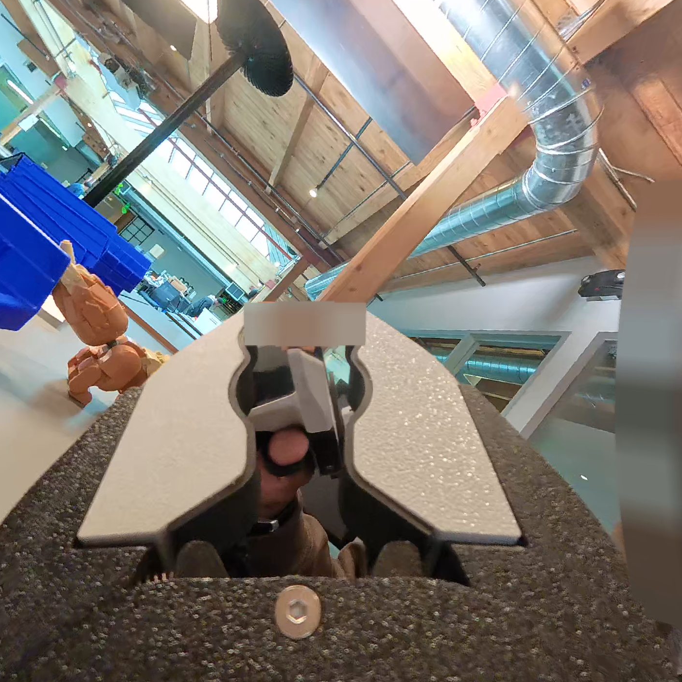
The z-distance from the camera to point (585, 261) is 307.9 centimeters.
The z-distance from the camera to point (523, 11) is 167.6 centimeters.
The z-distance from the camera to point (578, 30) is 200.0 centimeters.
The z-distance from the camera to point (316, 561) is 35.1 centimeters.
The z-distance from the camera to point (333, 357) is 319.8 centimeters.
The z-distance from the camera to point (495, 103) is 220.4 centimeters.
